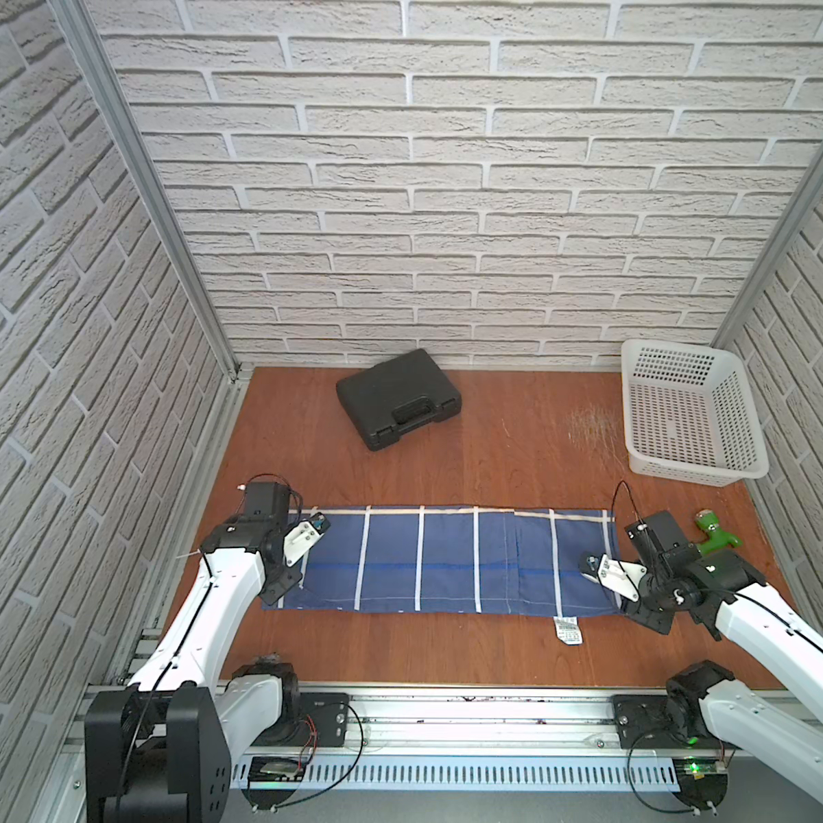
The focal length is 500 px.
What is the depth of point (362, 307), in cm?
114.0
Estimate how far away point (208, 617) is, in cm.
48.9
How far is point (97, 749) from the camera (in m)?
0.393
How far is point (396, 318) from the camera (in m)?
1.161
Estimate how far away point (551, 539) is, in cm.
91.8
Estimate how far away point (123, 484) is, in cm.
85.4
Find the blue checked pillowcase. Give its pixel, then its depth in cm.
(437, 559), 92.2 cm
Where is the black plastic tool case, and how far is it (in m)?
(396, 396), 1.132 m
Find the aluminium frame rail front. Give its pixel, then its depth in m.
(345, 728), 0.746 m
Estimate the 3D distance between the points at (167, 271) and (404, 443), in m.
0.591
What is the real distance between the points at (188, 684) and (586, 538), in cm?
70.0
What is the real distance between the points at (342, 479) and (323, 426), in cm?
15.2
